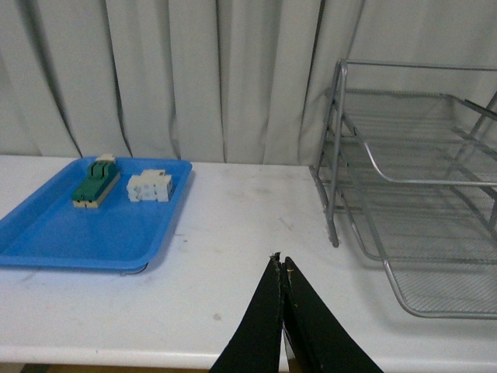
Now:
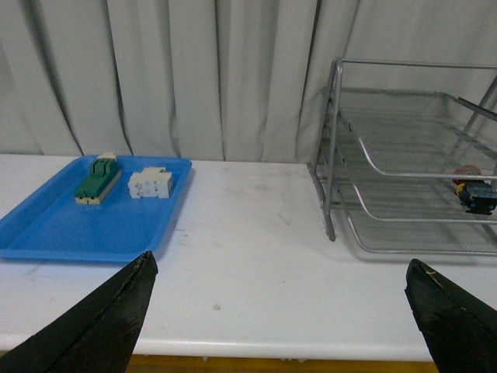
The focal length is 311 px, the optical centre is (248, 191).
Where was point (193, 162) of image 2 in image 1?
[193, 164]
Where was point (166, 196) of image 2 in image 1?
[166, 200]
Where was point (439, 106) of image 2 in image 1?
[445, 109]
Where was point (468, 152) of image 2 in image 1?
[475, 156]
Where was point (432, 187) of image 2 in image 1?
[438, 191]
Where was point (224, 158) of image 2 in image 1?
[225, 160]
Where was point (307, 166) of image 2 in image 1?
[310, 169]
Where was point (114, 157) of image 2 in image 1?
[113, 159]
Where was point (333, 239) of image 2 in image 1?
[336, 245]
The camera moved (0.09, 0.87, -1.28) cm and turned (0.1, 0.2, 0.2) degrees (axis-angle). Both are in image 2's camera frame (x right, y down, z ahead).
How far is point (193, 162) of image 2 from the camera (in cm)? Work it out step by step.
Match in image 1: (193, 164)
Lens distortion: small
Corrected for the turn = (193, 164) rotated by (-0.1, -0.2, -0.2) degrees = (192, 165)
Parallax in y = 165 - 162 = 3 px, too small to triangulate
Depth: about 75.7 cm
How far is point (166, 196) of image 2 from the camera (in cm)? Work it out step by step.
Match in image 1: (166, 200)
Lens distortion: small
Corrected for the turn = (166, 200) rotated by (-0.1, -0.2, -0.2) degrees = (165, 201)
Parallax in y = 201 - 196 = 5 px, too small to triangulate
Depth: about 60.5 cm
